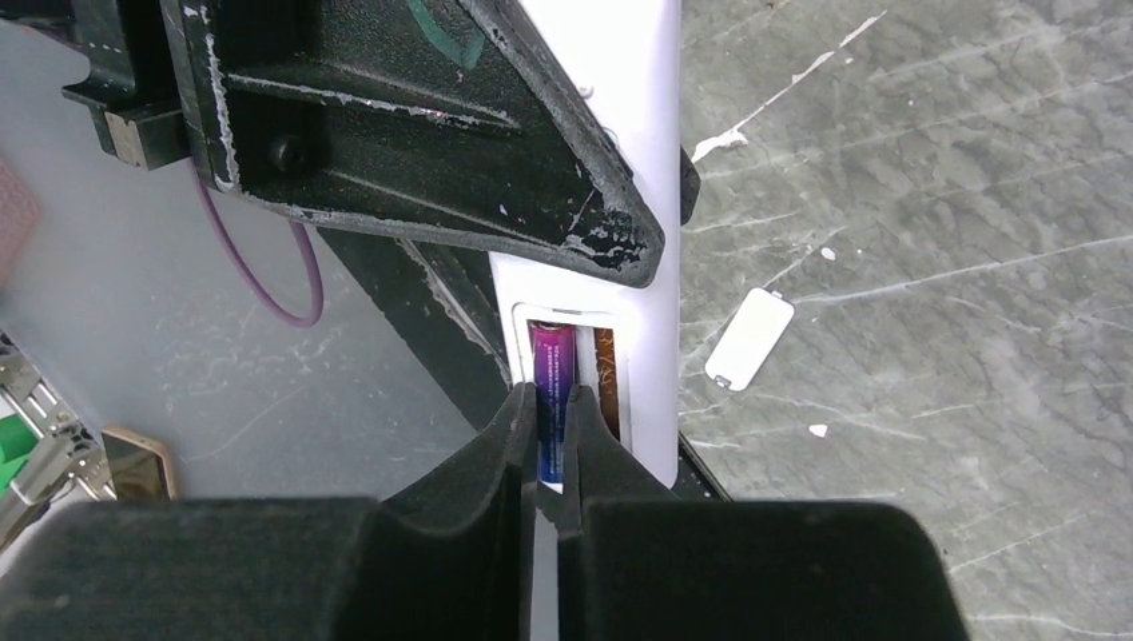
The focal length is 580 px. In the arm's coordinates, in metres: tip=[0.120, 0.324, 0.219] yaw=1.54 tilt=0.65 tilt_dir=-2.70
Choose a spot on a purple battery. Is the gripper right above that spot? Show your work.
Purple battery: pixel (552, 337)
Going straight down, the gripper lands at: (689, 250)
Offset right in the picture ≈ 0.003 m
Offset up in the picture ≈ 0.017 m (as if seen from straight overhead; perspective puts the point's pixel below the landing spot)
Picture right, in the arm's axes = (cos(yaw), sin(yaw)) = (cos(1.54), sin(1.54)) = (0.031, 1.000)
Picture up, in the arm's axes = (-sin(yaw), cos(yaw)) = (-1.000, 0.031)
Move = offset right × picture right + offset up × picture up = 0.003 × (0.031, 1.000) + 0.017 × (-1.000, 0.031) = (-0.017, 0.004) m
New position = tip + move = (0.120, 0.324) + (-0.017, 0.004) = (0.103, 0.328) m
Distance to move = √((-0.017)² + 0.004²) = 0.017 m
Lined up (within 0.02 m)? 0.017 < 0.02, so yes
